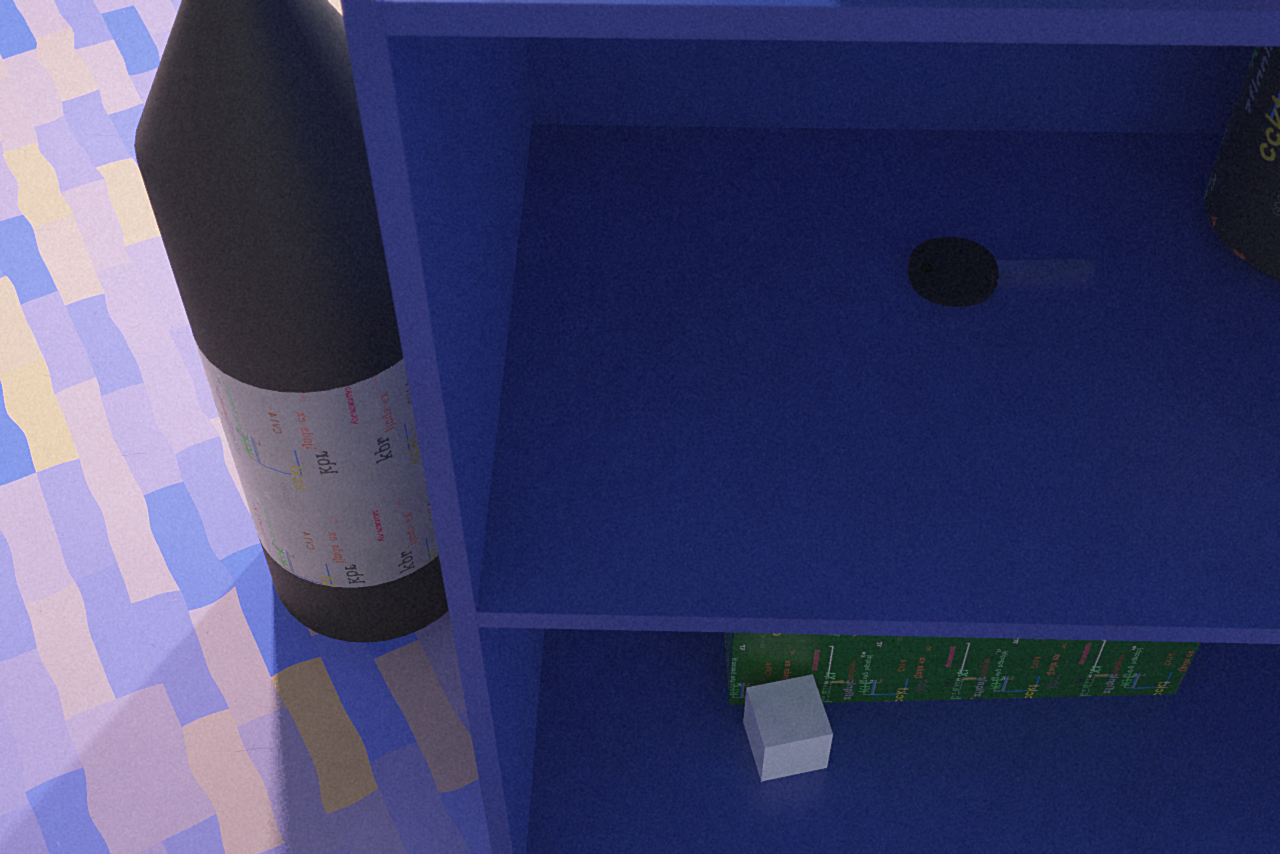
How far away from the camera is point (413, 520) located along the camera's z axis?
0.598m

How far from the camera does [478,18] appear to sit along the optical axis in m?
0.275

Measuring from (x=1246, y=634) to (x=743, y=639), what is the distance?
206 millimetres

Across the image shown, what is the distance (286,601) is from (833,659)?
0.226m

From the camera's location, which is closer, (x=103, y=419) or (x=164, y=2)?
(x=103, y=419)

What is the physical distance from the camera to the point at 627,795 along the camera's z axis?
0.593m

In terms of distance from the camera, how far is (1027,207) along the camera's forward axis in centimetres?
52.0

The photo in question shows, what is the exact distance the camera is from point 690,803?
59.1 cm

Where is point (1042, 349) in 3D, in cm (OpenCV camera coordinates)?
(12.2, -2.4, 47.9)

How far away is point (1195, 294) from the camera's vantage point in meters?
0.494

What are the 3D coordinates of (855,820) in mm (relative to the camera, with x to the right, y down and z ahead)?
(80, 146, 586)

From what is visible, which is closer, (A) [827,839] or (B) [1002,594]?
(B) [1002,594]

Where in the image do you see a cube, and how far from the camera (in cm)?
(787, 727), 58.2 cm

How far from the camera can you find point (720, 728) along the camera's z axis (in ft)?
2.005

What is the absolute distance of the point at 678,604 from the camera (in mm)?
420

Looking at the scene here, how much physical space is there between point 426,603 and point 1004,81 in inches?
11.89

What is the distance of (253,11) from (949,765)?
1.212ft

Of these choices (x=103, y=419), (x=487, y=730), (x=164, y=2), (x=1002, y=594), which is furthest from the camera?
(x=164, y=2)
